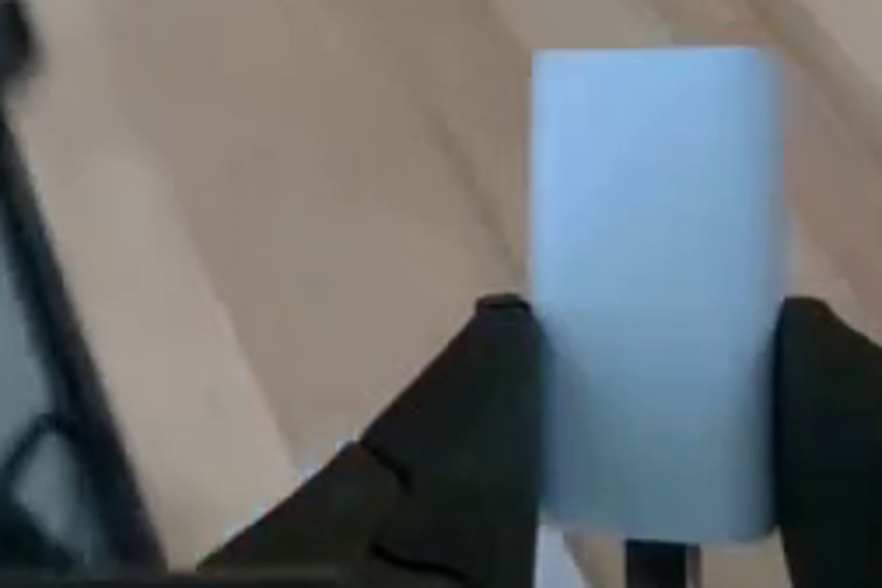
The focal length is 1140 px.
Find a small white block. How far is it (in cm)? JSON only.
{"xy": [652, 278], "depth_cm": 10.2}
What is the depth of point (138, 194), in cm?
27.8
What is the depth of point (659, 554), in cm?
10.2
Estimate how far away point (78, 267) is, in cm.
28.6
